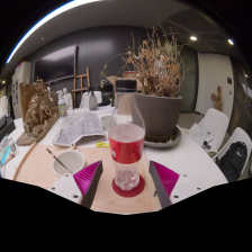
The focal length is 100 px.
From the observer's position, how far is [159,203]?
16.0 cm

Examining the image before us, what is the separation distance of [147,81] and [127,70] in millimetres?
2078

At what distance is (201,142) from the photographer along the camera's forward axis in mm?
789

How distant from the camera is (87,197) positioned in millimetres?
68

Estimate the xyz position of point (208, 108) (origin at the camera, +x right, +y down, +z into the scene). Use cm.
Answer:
(367.0, -75.5, 315.4)

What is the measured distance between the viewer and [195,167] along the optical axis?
0.26 metres

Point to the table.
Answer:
(45,169)

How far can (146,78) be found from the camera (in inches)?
13.69

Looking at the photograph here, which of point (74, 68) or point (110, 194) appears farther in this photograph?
point (74, 68)

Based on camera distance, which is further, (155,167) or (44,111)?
(44,111)

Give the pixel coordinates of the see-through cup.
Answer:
[126, 154]

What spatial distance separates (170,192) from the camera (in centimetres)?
6.9

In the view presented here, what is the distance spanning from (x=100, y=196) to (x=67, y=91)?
2.29 metres

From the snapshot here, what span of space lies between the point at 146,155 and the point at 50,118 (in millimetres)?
686

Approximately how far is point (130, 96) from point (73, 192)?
13.0cm

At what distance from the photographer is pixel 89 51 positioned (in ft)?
5.61

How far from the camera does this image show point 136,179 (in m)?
0.20

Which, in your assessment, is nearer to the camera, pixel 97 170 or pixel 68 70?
pixel 97 170

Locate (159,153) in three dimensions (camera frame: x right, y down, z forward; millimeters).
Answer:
(125, 108, 352)
